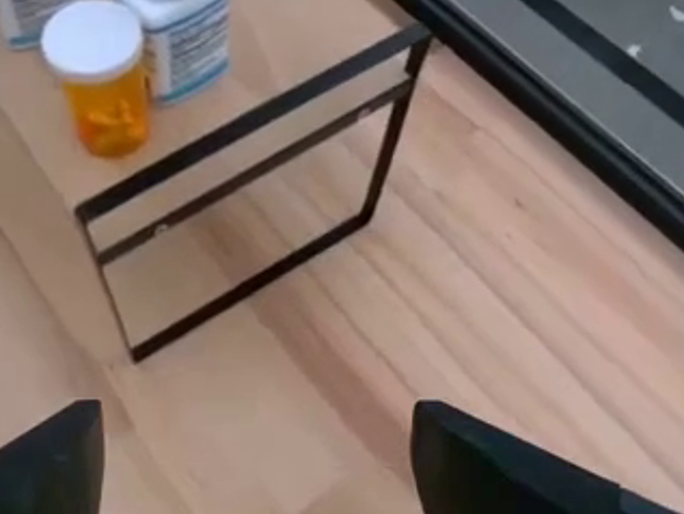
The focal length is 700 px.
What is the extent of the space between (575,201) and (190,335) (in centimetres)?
30.2

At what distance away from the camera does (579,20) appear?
6.182 ft

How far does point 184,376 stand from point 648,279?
0.332 meters

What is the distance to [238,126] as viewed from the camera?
1.098ft

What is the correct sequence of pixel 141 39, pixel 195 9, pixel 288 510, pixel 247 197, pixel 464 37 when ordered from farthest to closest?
pixel 464 37
pixel 247 197
pixel 288 510
pixel 195 9
pixel 141 39

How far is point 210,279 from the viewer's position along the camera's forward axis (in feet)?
1.613

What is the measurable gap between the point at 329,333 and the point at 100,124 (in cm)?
22.1

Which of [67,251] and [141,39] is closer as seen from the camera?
[141,39]

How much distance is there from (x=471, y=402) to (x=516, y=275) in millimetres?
103

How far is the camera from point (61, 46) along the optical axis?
30.1 cm

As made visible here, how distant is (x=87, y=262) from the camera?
0.484 m

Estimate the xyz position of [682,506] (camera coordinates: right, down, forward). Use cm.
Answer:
(20.4, 15.3, 46.6)

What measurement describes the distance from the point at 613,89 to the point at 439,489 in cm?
183.2

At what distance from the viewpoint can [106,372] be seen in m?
0.449

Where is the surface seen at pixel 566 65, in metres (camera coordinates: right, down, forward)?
(0.507, -0.441, 1.808)

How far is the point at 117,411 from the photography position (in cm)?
43.7

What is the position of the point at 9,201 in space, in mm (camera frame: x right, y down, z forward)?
(-250, -43, 498)

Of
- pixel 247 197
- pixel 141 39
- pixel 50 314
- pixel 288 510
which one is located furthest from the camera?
pixel 247 197

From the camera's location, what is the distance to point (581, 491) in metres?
0.079

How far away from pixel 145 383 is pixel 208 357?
0.046 meters

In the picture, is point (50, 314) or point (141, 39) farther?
point (50, 314)

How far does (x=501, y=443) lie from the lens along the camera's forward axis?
92mm

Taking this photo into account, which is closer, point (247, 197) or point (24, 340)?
point (24, 340)
